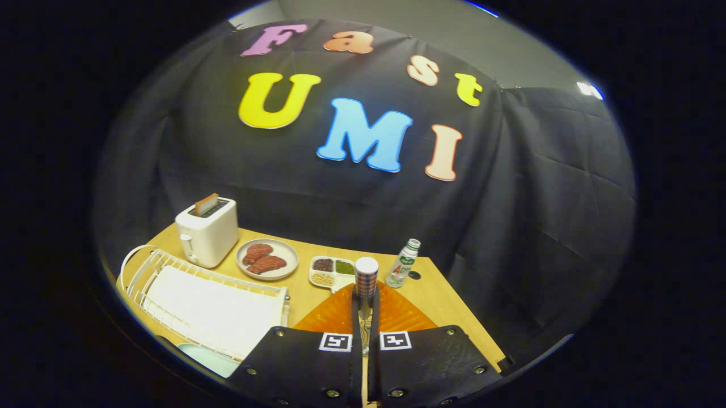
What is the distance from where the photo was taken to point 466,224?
0.92 metres

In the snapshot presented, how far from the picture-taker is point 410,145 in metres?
0.74

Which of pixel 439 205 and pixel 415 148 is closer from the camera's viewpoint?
pixel 415 148

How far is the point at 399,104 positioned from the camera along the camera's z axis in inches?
26.29

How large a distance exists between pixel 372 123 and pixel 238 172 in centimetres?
59.6

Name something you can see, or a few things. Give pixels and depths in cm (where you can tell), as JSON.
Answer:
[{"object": "bench", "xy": [437, 294], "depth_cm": 53.2}, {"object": "orange plate", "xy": [397, 314]}, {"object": "seasoning bottle", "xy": [366, 283], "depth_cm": 10.1}]

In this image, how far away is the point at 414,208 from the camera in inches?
33.08

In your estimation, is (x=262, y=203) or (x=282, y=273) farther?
(x=262, y=203)

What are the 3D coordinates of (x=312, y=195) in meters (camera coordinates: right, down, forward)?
(-0.226, -0.074, 0.728)

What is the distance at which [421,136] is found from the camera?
0.74 meters

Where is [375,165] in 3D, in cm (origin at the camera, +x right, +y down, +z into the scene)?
(2.8, -21.7, 74.5)

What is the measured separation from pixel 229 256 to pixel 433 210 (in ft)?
2.85

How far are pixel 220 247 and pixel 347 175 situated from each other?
558 millimetres

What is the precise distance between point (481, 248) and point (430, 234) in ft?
0.95

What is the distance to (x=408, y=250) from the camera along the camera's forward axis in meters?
0.49

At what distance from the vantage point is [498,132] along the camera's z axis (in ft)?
2.51

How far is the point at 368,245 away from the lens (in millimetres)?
856

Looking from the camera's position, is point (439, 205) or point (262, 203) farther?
point (439, 205)
